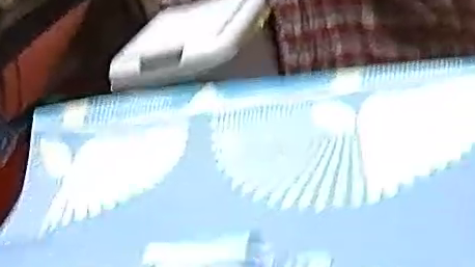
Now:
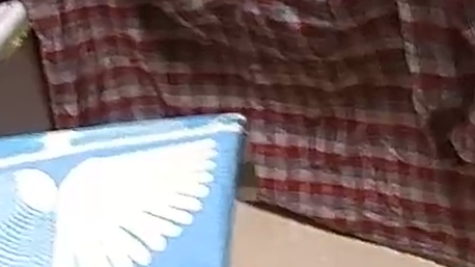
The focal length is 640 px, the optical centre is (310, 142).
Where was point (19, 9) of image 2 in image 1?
out of view
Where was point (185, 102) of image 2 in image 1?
hidden
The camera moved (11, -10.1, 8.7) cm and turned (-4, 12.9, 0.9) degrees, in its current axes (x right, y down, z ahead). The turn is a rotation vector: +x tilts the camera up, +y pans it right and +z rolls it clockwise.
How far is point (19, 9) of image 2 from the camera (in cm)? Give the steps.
Same point in image 1: out of view, so can't triangulate
Estimated depth: about 78.5 cm
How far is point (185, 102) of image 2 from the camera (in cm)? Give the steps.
Same point in image 1: hidden, so can't triangulate
Estimated depth: about 86.6 cm
